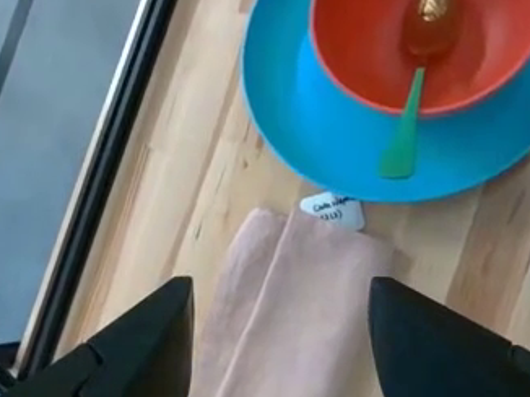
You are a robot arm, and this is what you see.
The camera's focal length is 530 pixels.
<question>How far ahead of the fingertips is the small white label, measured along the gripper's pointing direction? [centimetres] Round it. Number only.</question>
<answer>30</answer>
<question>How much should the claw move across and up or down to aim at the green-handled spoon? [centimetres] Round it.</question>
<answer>10 to the right, 1 up</answer>
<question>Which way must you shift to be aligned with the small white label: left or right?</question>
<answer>right</answer>
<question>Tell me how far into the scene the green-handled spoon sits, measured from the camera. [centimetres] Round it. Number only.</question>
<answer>33</answer>
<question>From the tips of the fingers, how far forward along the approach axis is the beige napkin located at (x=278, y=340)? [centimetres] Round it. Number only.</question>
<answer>26</answer>
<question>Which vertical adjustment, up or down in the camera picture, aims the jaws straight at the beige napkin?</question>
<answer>down</answer>
